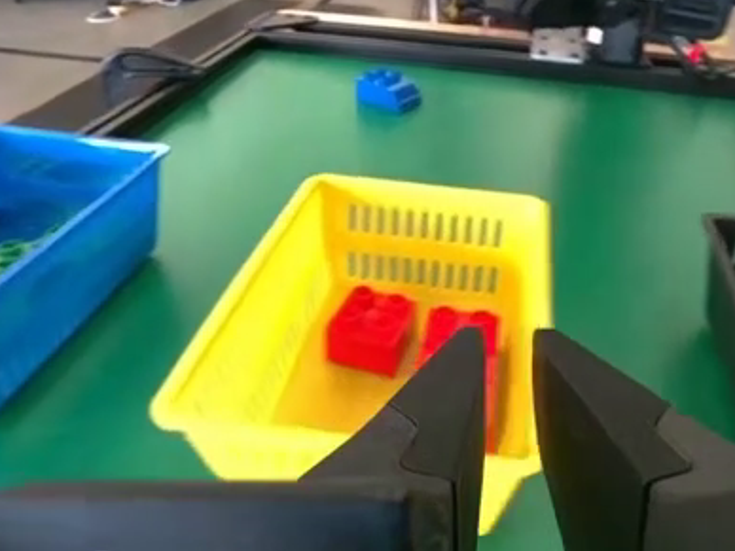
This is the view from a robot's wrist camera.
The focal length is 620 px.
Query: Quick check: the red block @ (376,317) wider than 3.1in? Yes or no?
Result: no
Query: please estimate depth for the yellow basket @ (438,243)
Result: around 12in
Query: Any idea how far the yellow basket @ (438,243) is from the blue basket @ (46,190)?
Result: around 9in
